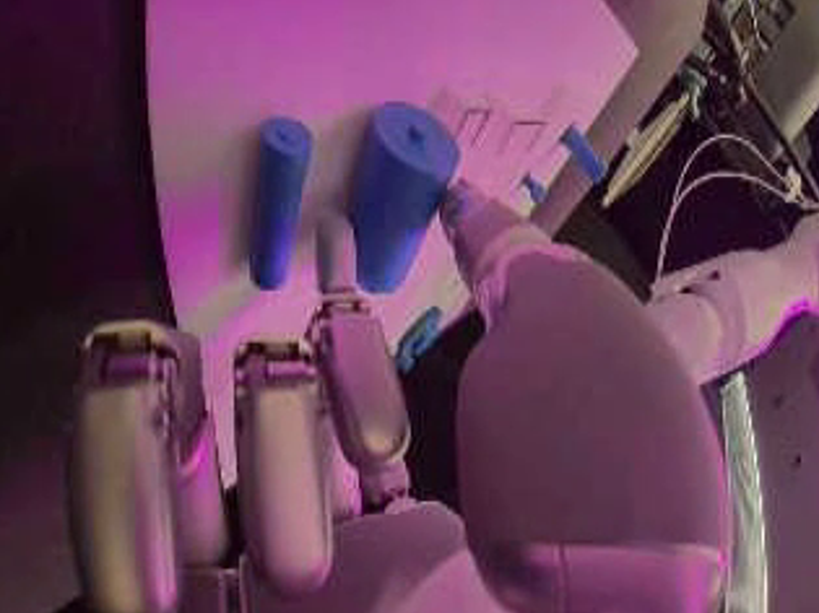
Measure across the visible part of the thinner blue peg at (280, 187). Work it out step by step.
Real span ≈ 4.9 cm
Edge pixels: (270, 290), (287, 117)
Span in pixels = √((287 − 270)² + (290 − 117)²) = 174 px
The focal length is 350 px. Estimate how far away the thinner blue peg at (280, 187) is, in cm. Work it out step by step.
Distance from the camera = focal length × real span ÷ span in pixels = 350 × 4.9 ÷ 174 = 9.9 cm
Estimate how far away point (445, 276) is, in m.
0.331
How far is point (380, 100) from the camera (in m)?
0.117
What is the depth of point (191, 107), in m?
0.070
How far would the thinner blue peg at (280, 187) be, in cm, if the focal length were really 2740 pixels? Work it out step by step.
Distance from the camera = focal length × real span ÷ span in pixels = 2740 × 4.9 ÷ 174 = 77.2 cm
